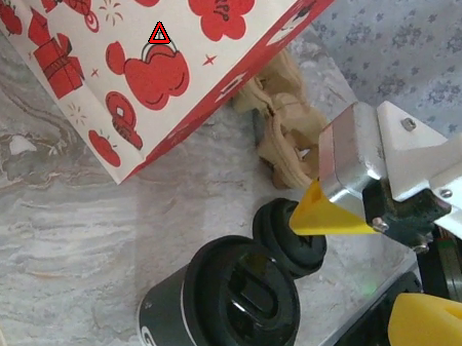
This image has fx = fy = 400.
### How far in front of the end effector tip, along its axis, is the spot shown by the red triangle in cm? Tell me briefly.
19.8 cm along the approach axis.

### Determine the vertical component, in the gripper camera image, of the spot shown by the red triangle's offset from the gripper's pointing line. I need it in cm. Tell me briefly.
Roughly 3.7 cm up.

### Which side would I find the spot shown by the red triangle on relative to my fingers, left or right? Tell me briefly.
My answer: left.

